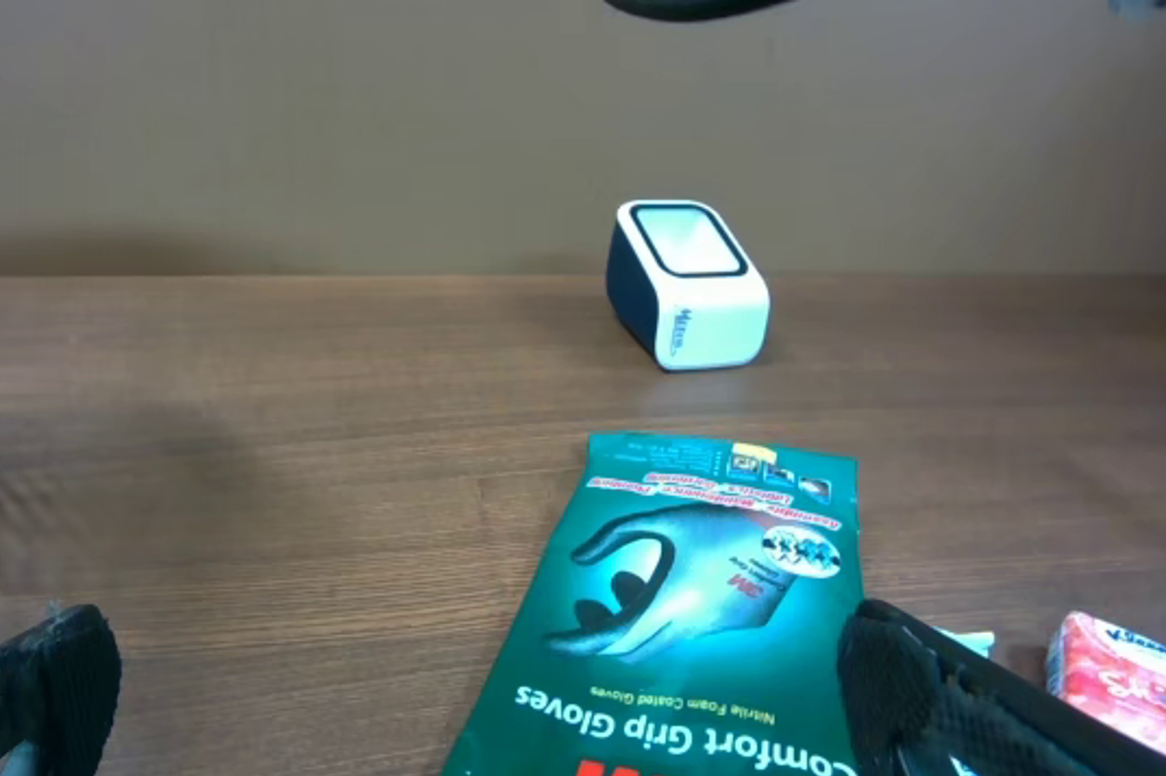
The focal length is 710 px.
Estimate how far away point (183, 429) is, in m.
0.40
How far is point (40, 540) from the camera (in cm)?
32.2
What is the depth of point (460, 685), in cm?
27.4
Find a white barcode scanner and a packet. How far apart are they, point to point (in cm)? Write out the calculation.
White barcode scanner: pixel (686, 285), depth: about 47.9 cm
Packet: pixel (662, 681), depth: about 25.6 cm
Difference in the image plane: about 19.2 cm
Depth difference = 47.9 - 25.6 = 22.3 cm
Straight-line distance = sqrt(difference in the image plane^2 + depth difference^2) = sqrt(19.2^2 + 22.3^2) = 29.4 cm
